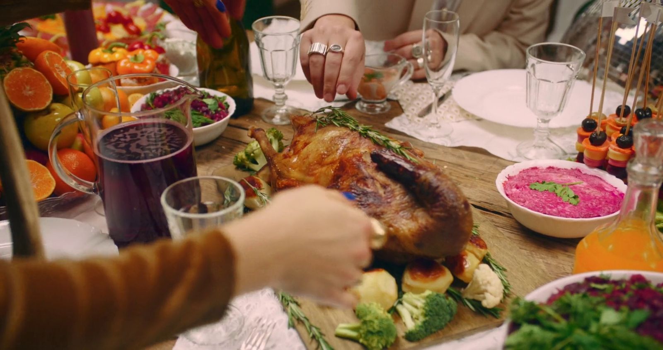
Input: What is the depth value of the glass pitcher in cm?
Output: The glass pitcher sits about 90.6cm away.
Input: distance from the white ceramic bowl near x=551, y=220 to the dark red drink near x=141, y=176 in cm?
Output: About 51.1cm, straight-line.
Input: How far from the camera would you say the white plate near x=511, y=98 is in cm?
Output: The camera is 138.9cm from the white plate near x=511, y=98.
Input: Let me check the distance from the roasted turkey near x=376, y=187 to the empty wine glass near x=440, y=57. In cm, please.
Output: Straight line: 37.6cm.
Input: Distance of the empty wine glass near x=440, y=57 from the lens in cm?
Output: 125.3cm or so.
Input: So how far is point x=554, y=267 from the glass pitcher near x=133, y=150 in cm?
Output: Best guess: 53.6cm.
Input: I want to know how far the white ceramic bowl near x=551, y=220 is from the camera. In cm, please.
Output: Around 98.0cm.
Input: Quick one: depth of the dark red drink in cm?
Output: Estimated at 90.6cm.
